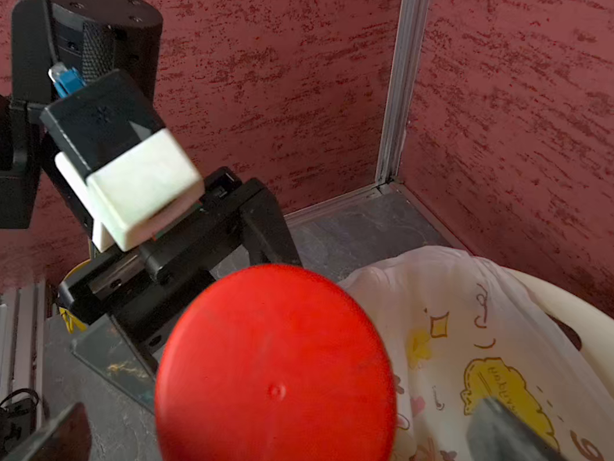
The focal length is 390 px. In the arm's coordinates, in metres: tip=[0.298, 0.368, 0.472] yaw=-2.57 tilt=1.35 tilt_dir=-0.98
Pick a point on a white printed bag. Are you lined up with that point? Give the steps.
White printed bag: pixel (481, 346)
Going straight down, the gripper lands at: (279, 430)
Offset right in the picture ≈ 0.163 m
Offset up in the picture ≈ 0.147 m
Picture right, in the arm's axes = (cos(yaw), sin(yaw)) = (cos(-2.57), sin(-2.57)) = (-0.841, -0.541)
Picture up, in the arm's axes = (-sin(yaw), cos(yaw)) = (0.541, -0.841)
Move = offset right × picture right + offset up × picture up = 0.163 × (-0.841, -0.541) + 0.147 × (0.541, -0.841) = (-0.058, -0.212) m
Target = tip + move = (0.298, 0.368) + (-0.058, -0.212) = (0.240, 0.156) m
Distance to move = √((-0.058)² + (-0.212)²) = 0.220 m
Lined up (within 0.02 m)? 0.220 ≥ 0.02, so no
